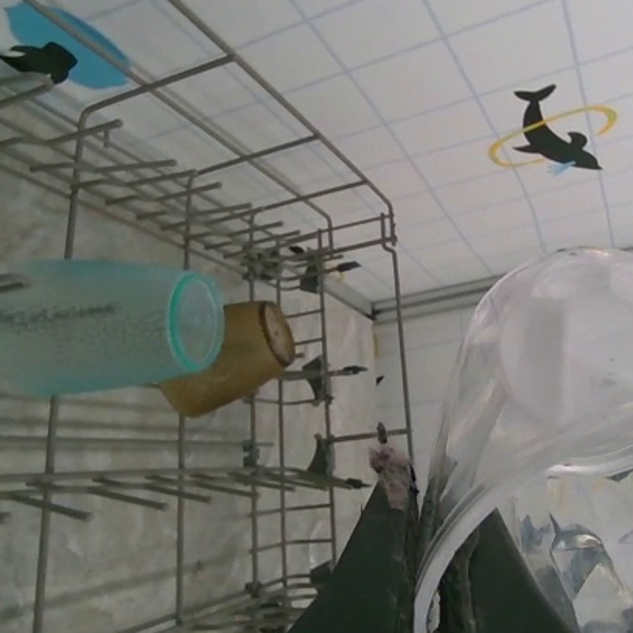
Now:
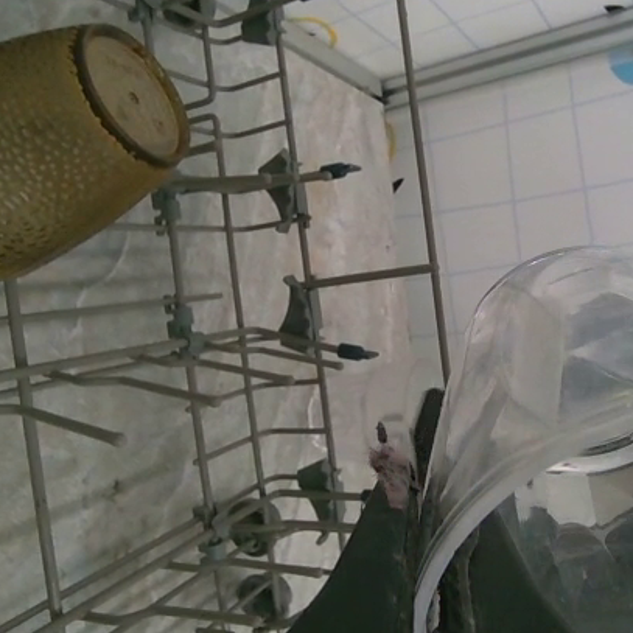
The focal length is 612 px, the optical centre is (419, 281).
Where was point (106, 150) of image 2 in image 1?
[267, 356]
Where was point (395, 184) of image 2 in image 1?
[378, 379]
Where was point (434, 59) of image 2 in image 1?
[411, 291]
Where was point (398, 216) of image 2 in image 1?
[379, 404]
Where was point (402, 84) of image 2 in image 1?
[387, 308]
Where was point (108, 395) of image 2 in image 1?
[200, 503]
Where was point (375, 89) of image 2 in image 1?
[367, 309]
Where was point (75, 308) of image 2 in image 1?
[194, 442]
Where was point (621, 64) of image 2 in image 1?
hidden
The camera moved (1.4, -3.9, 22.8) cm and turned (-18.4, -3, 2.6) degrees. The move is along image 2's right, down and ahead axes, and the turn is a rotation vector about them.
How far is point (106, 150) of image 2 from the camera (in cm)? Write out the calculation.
Match in image 1: (267, 356)
Lens distortion: small
Without the rotation = (267, 356) rotated by (18.4, 3, -2.6) degrees = (298, 164)
Shift in x = 298 − 106 = 192 px
Pixels from centre = 298 − 419 = -121 px
Depth = (focal length × move right − pixels from centre × move ahead) / shift = (612 × 1.4 − (-121) × 22.8) / 192 = (856.8 − (-2758.8)) / 192 = 3615.6 / 192 = 18.8 cm
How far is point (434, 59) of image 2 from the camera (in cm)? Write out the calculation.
Match in image 1: (411, 291)
Lens distortion: small
Without the rotation = (411, 291) rotated by (18.4, 3, -2.6) degrees = (440, 88)
Shift in y = 88 − 59 = 29 px
Pixels from centre = 88 − 281 = -193 px
Depth = (focal length × move down − pixels from centre × move ahead) / shift = (612 × (-3.9) − (-193) × 22.8) / 29 = (-2386.8 − (-4400.4)) / 29 = 2013.6 / 29 = 69.4 cm
